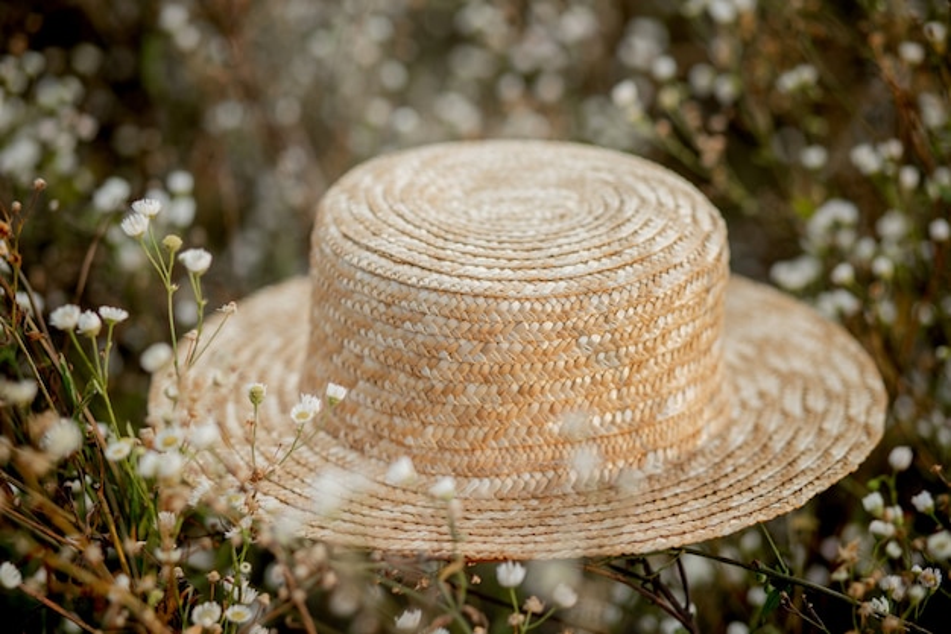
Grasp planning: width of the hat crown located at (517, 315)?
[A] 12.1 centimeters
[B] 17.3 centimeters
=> [B] 17.3 centimeters
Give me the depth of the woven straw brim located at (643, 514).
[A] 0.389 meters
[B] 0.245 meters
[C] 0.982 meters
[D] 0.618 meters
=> [D] 0.618 meters
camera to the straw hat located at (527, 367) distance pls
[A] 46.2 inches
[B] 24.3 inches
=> [B] 24.3 inches
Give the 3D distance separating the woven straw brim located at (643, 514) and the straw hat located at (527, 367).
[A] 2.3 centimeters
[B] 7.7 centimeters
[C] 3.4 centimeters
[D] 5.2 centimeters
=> [B] 7.7 centimeters
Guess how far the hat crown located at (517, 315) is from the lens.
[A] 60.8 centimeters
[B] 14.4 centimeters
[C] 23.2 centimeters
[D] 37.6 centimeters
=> [A] 60.8 centimeters
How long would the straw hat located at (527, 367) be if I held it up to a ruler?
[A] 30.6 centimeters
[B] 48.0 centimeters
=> [A] 30.6 centimeters
